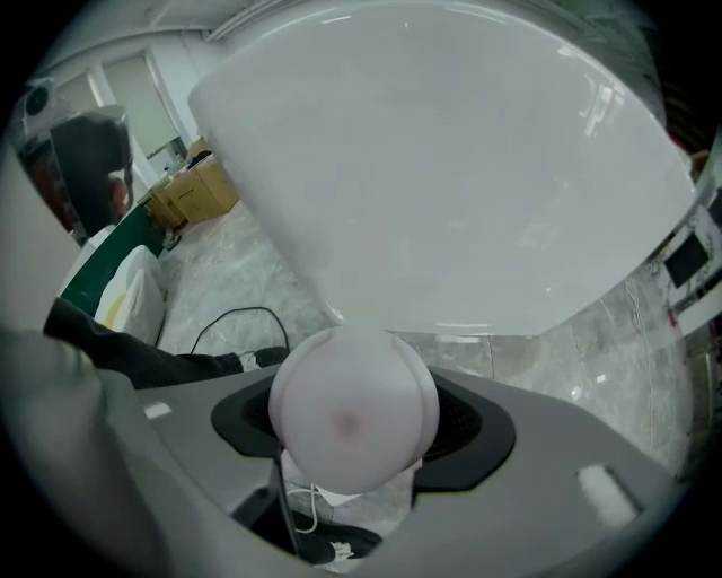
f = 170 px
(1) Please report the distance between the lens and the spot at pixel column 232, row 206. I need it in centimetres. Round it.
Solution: 116 centimetres
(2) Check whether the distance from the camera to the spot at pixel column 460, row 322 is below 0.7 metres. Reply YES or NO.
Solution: YES
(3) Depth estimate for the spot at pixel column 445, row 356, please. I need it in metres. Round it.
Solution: 0.42 metres
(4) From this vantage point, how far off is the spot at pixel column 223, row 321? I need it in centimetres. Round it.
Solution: 57 centimetres
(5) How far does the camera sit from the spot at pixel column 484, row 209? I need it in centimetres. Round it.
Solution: 13 centimetres
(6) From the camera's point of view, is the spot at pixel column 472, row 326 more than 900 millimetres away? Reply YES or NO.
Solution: NO
